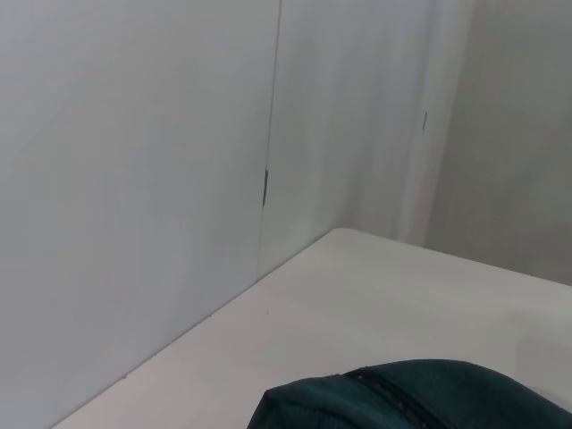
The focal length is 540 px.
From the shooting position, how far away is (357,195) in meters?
0.905

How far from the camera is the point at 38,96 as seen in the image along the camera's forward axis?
32.2 cm

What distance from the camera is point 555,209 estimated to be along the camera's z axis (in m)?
1.381

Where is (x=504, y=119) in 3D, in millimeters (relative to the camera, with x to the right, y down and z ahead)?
(556, -242, 1363)

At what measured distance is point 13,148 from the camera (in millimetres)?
316

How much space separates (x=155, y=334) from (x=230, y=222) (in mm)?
134

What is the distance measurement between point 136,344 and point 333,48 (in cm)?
41.1

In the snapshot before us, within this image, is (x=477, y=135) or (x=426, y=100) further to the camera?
(x=477, y=135)

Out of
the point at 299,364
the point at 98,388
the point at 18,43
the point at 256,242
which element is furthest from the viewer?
the point at 256,242

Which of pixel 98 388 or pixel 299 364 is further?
pixel 299 364

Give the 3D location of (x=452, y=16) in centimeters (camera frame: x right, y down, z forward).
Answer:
(35.7, -41.5, 113.8)

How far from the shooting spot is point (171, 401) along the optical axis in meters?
0.460

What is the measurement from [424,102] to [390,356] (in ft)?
2.250

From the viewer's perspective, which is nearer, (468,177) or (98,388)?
(98,388)

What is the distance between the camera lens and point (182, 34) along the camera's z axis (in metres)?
0.418

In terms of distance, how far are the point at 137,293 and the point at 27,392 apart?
0.111m

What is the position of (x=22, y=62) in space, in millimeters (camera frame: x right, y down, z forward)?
(-143, -86, 306)

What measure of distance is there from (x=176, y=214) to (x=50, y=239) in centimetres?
13.2

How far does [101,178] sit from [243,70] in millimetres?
185

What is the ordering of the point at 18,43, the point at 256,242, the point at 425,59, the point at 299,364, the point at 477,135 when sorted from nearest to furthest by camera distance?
the point at 18,43
the point at 299,364
the point at 256,242
the point at 425,59
the point at 477,135

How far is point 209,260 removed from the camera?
54.8cm

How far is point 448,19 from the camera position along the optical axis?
1110 millimetres

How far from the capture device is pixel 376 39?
778mm
